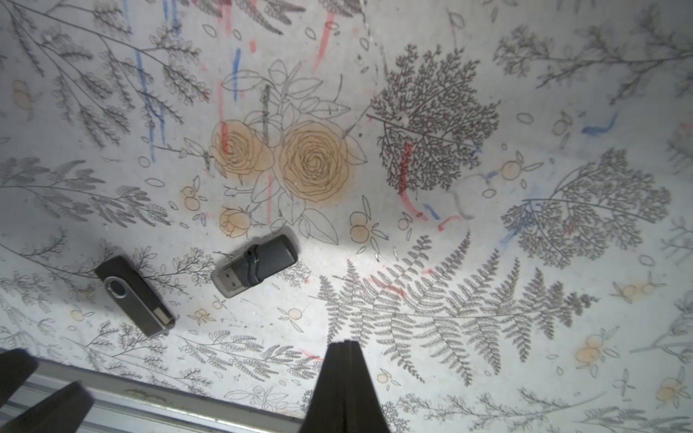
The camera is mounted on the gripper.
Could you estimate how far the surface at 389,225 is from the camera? About 0.134 m.
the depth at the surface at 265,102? The camera is 0.121 m from the surface at 265,102.
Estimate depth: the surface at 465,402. Somewhere near 0.166 m.
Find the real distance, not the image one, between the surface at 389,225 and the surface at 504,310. Looks like 0.085 m.
